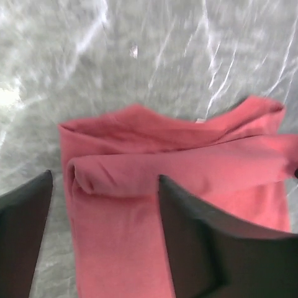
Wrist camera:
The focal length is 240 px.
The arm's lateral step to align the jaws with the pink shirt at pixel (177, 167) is 64 mm right.
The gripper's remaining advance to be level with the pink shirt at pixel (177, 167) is 53 mm.
